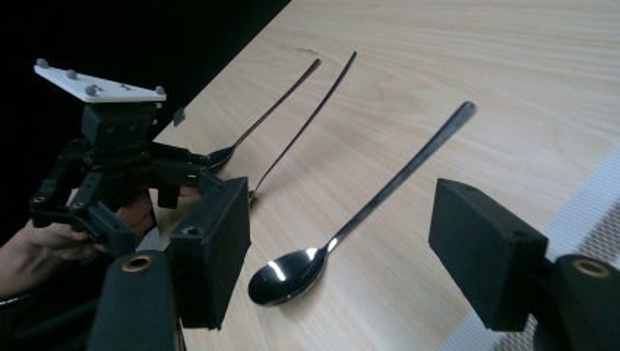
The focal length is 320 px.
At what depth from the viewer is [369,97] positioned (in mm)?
268

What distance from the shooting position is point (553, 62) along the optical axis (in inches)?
7.44

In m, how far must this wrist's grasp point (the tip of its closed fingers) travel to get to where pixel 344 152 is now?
0.137

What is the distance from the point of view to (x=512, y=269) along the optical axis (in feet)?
0.213

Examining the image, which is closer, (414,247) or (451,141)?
(414,247)

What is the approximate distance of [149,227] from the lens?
31.1 cm

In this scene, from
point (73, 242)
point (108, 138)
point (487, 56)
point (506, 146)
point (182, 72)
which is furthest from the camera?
point (182, 72)

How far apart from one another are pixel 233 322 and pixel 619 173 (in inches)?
8.81

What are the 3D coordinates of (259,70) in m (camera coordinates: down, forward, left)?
(-0.141, 0.429, 0.067)

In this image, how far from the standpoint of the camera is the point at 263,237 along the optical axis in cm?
24.1

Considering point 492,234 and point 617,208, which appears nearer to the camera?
point 492,234

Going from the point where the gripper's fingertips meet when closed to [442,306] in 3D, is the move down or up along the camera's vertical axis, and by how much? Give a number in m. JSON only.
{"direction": "down", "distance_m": 0.055}

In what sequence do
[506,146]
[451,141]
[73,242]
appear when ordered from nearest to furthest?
[506,146] → [451,141] → [73,242]

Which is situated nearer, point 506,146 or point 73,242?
point 506,146

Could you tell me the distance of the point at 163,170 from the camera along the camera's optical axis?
0.923 ft

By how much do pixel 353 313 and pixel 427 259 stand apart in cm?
4.9

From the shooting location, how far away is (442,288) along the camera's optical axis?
6.02 inches

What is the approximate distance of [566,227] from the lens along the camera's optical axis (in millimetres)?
139

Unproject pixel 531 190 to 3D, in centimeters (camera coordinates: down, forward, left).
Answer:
(0.8, 15.5, -10.9)

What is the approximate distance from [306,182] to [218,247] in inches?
7.00

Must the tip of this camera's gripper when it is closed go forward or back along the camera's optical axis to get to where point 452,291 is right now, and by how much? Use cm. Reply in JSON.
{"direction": "forward", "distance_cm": 3.7}

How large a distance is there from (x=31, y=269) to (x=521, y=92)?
0.444m

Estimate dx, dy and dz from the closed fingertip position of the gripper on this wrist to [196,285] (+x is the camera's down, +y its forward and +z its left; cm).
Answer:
(1.8, -4.3, 3.3)

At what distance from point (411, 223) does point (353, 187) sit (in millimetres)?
51

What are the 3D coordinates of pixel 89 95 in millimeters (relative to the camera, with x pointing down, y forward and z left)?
(-56, 223, 155)

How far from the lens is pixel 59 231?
27.4 cm

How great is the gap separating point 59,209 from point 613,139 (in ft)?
1.057
